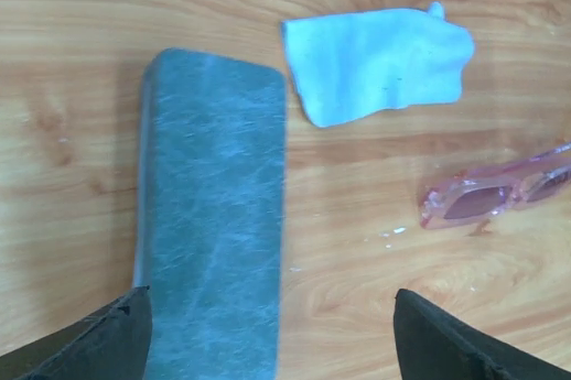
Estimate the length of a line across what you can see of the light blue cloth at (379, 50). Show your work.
True size ≈ 5.8 cm
Opposite edges: (374, 11), (388, 108)
Size in pixels = sqrt((388 - 374)^2 + (108 - 11)^2) = 98 px
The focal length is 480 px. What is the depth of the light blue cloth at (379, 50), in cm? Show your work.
Depth = focal length * true size / size in pixels = 480 * 5.8 / 98 = 28.4 cm
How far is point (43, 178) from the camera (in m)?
0.223
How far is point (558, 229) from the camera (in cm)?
37.8
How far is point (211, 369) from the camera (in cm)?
22.3
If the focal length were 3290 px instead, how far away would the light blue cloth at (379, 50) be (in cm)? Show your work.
Depth = focal length * true size / size in pixels = 3290 * 5.8 / 98 = 194.7 cm
